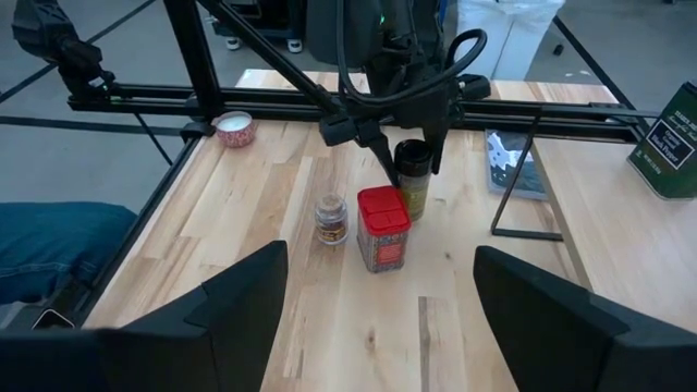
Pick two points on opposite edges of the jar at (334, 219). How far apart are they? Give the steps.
Actual size: about 3.7 cm
Opposite edges: (316, 219), (346, 219)
Apparent size = 346 - 316 = 30 px
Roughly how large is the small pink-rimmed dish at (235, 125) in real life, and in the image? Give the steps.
Actual size: about 6.2 cm
Opposite edges: (219, 137), (253, 120)
Apparent size = sqrt((253 - 219)^2 + (137 - 120)^2) = 38 px
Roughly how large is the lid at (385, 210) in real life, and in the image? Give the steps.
Actual size: about 4.7 cm
Opposite edges: (362, 214), (405, 208)
Apparent size = sqrt((405 - 362)^2 + (214 - 208)^2) = 43 px
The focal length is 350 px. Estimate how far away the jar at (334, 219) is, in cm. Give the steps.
Depth = focal length * actual size / apparent size = 350 * 3.7 / 30 = 43.2 cm
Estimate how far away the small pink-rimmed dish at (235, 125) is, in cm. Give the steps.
Depth = focal length * actual size / apparent size = 350 * 6.2 / 38 = 57.1 cm
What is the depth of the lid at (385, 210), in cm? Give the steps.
Depth = focal length * actual size / apparent size = 350 * 4.7 / 43 = 38.3 cm
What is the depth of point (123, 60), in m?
2.463
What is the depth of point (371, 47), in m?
0.273
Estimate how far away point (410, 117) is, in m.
0.335
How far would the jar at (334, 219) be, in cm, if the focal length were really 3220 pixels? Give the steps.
Depth = focal length * actual size / apparent size = 3220 * 3.7 / 30 = 397.1 cm
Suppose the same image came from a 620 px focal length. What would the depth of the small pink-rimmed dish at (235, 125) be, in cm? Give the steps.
Depth = focal length * actual size / apparent size = 620 * 6.2 / 38 = 101.2 cm
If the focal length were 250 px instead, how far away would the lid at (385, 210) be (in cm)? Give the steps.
Depth = focal length * actual size / apparent size = 250 * 4.7 / 43 = 27.3 cm
